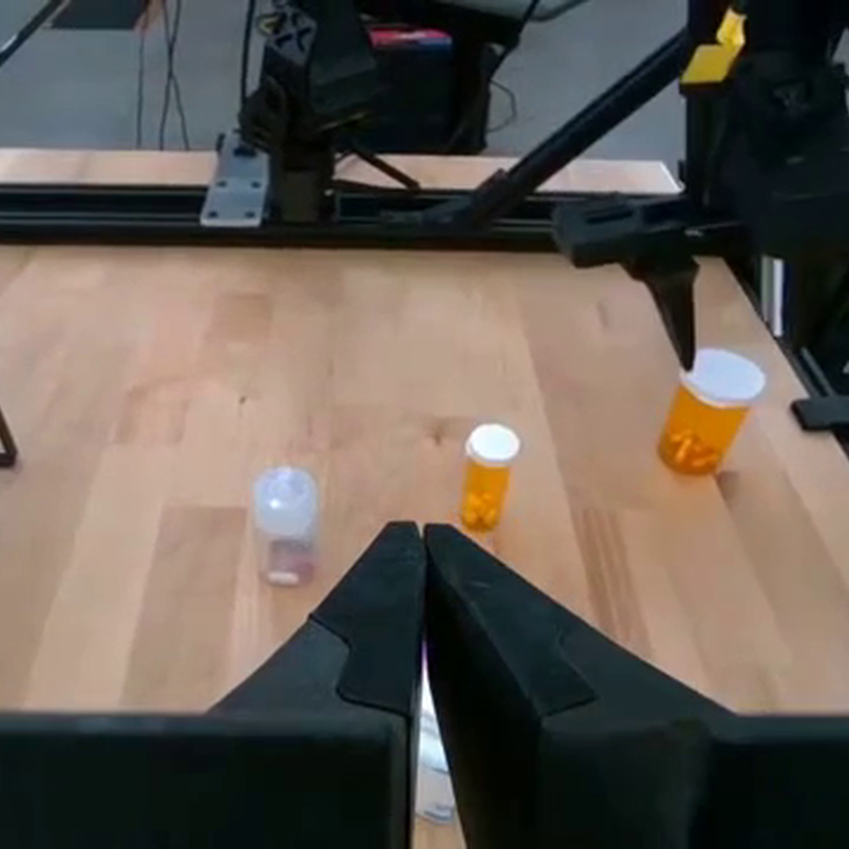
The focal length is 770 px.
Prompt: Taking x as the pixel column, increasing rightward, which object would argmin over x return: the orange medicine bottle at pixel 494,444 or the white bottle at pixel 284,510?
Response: the white bottle

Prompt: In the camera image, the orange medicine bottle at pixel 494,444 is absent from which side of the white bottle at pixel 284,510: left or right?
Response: left

